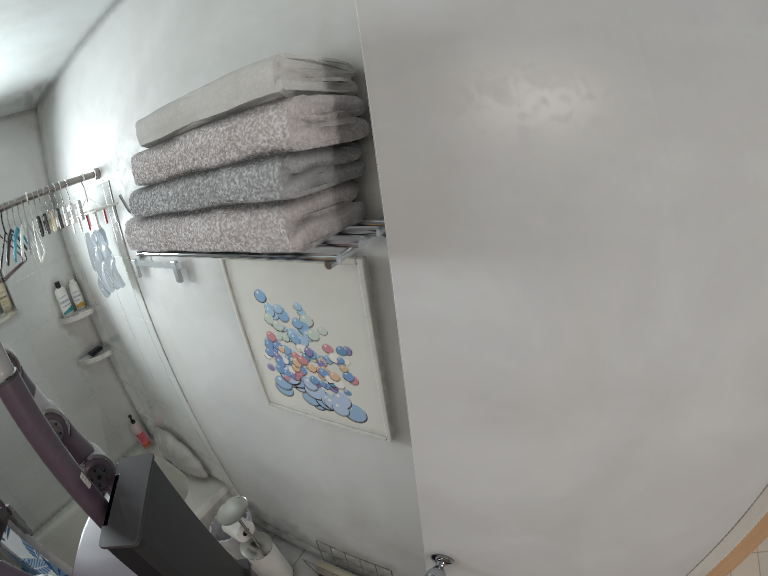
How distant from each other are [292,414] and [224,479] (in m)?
1.02

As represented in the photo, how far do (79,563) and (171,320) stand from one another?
0.83 metres

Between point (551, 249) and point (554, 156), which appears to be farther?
point (551, 249)

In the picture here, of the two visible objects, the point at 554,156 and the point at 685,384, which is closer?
the point at 554,156

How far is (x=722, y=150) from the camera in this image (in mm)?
269

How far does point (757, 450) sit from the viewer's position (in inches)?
14.16

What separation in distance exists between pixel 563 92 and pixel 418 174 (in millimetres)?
196

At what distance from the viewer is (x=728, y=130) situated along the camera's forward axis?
0.26 metres

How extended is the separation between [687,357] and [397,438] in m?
0.66

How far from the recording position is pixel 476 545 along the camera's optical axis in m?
0.73

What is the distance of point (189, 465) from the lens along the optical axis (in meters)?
1.60

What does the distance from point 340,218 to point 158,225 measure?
13.69 inches

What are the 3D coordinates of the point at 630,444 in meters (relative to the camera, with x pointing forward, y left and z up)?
(0.462, -0.387, -0.246)

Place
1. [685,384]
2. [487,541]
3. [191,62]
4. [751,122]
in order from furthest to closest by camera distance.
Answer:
[487,541]
[191,62]
[685,384]
[751,122]

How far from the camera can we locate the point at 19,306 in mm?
1233

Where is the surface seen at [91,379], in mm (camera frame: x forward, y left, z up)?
(1627, 1668, -522)

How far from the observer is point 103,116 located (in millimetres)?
883

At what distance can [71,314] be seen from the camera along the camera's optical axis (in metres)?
1.48

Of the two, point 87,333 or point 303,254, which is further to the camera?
point 87,333

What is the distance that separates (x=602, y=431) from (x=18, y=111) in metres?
2.50

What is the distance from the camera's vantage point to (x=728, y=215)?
292 millimetres

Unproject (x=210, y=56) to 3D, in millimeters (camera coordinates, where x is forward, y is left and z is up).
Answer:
(624, 367, 489)

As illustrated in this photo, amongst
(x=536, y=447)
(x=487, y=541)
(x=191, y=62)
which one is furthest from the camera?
(x=487, y=541)
